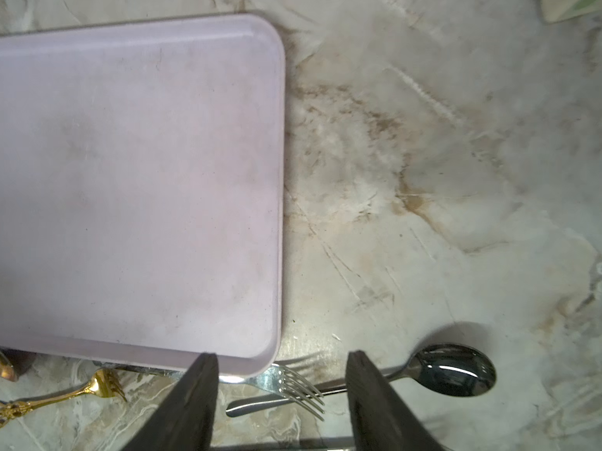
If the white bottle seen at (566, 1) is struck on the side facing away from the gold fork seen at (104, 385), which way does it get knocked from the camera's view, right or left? Left.
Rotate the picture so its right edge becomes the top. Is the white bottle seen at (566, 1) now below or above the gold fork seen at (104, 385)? Above.
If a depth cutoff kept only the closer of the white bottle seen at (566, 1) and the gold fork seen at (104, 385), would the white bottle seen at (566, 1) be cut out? No.
